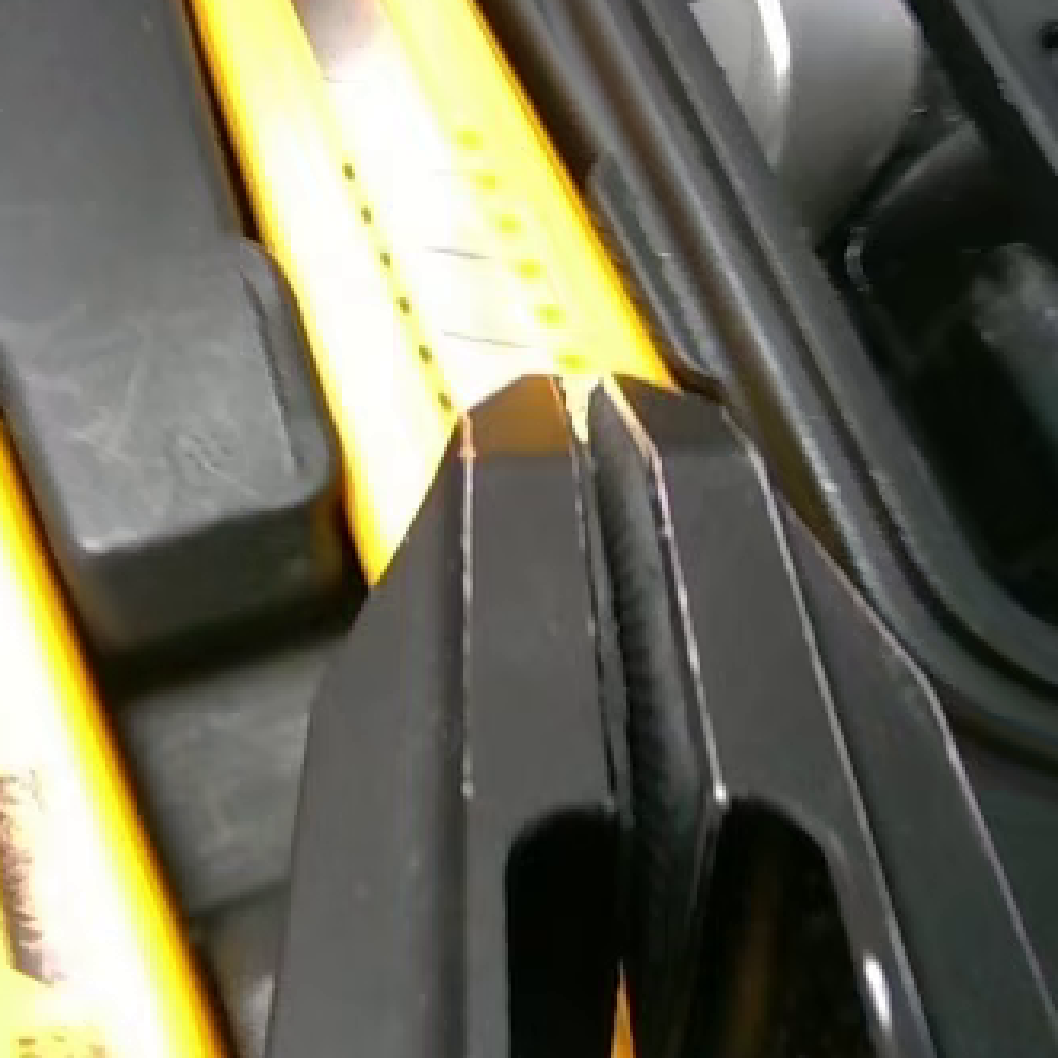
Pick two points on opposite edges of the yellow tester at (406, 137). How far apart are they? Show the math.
Actual size ≈ 2.8 cm
Endpoints: (258, 212), (515, 84)
Size in pixels = √((515 - 258)² + (212 - 84)²) = 287 px
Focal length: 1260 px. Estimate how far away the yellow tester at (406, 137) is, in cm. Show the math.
Depth = focal length · actual size / size in pixels = 1260 · 2.8 / 287 = 12.3 cm
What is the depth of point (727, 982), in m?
0.063
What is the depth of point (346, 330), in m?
0.107
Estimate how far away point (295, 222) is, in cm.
11.1
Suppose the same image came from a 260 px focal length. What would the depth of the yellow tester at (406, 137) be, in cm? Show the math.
Depth = focal length · actual size / size in pixels = 260 · 2.8 / 287 = 2.5 cm
